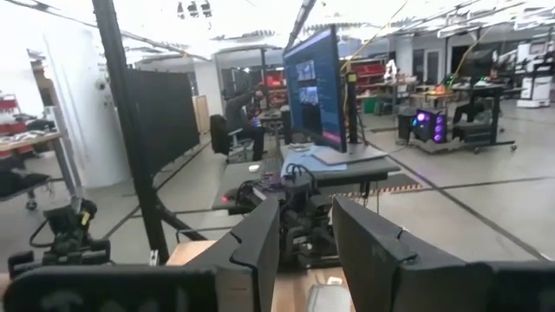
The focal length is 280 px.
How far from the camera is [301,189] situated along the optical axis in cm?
67.7

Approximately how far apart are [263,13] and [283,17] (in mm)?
359

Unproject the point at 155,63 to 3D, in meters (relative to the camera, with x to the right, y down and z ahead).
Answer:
(-2.194, -1.685, 5.010)

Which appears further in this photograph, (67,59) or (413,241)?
(67,59)

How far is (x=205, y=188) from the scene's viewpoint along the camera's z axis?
12.248 ft

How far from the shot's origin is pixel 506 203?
2.79 meters

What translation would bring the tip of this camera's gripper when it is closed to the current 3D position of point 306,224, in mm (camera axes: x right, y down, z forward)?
(53, 133, 529)

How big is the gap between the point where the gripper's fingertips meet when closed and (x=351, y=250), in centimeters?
2.9

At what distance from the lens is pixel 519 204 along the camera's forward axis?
2736mm

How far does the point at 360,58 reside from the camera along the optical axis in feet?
17.88

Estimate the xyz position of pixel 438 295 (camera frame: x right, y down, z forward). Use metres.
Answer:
(0.027, 0.023, 0.047)

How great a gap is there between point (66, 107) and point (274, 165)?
143.26 inches

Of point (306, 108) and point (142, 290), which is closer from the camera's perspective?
point (142, 290)

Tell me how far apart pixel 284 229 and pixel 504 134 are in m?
5.79

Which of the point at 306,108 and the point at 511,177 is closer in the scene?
the point at 306,108

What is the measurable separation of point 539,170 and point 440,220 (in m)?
1.93

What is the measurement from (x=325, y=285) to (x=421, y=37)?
18.283 ft

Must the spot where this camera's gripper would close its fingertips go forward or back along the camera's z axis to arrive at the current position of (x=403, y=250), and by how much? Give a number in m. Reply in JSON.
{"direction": "back", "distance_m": 0.045}

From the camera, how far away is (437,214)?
2739mm

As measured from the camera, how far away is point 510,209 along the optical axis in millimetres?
2682

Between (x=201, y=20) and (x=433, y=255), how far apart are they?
5.77 meters

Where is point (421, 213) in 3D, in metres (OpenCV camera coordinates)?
(1.420, 0.555, 2.789)

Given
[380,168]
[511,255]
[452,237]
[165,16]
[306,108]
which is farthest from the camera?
[165,16]

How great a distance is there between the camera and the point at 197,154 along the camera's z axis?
5370mm

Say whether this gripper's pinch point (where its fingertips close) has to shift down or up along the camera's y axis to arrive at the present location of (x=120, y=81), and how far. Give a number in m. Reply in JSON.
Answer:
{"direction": "up", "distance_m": 0.199}

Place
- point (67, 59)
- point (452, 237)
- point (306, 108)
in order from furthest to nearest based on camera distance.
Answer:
1. point (67, 59)
2. point (452, 237)
3. point (306, 108)

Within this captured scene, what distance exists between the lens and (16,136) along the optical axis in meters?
3.28
